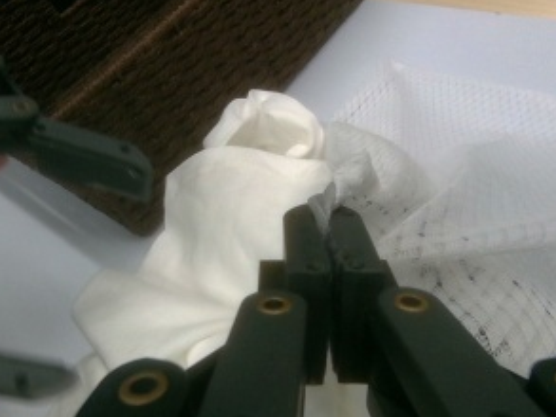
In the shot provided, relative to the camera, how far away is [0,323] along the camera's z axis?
321 mm

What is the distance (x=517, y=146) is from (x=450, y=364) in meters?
0.280

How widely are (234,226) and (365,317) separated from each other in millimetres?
72

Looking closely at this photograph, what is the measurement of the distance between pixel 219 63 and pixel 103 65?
0.830 ft

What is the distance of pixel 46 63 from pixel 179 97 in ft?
0.842

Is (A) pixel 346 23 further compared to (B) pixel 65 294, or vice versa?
(A) pixel 346 23

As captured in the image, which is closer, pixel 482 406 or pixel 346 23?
pixel 482 406

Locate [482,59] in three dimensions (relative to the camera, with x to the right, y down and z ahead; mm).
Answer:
(171, -125, 342)

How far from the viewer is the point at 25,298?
12.93 inches

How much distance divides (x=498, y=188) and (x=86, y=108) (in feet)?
0.867

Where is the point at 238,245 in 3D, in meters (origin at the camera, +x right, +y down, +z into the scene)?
(-0.013, 0.012, 0.135)

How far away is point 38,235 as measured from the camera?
36.5cm

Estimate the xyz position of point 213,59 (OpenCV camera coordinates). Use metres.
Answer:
(-0.048, -0.111, 0.308)

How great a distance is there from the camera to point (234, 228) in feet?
0.457

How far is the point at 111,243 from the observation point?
33.8 centimetres

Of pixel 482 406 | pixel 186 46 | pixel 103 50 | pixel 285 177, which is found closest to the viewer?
pixel 482 406

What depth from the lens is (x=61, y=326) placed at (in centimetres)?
30.5

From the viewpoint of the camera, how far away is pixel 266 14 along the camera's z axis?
0.336m

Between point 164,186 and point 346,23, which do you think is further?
point 346,23

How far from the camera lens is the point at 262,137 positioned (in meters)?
0.172

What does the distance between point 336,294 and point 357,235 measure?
0.053 ft

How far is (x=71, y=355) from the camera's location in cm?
28.8

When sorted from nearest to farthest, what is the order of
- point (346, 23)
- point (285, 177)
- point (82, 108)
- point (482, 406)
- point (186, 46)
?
point (482, 406)
point (285, 177)
point (82, 108)
point (186, 46)
point (346, 23)
